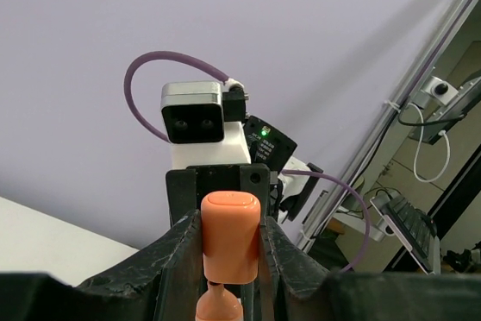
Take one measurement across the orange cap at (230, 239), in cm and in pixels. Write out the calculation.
Actual span ≈ 3.9 cm
Endpoints: (230, 191), (230, 283)
Span in pixels = 283 - 191 = 92 px
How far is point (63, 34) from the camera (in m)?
0.64
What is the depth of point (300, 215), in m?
0.83
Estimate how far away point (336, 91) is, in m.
0.71
